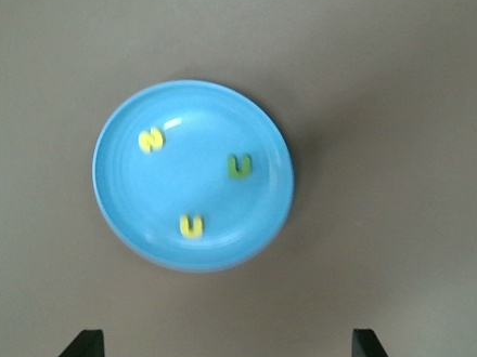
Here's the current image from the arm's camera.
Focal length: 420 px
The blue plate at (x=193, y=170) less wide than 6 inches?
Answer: No.
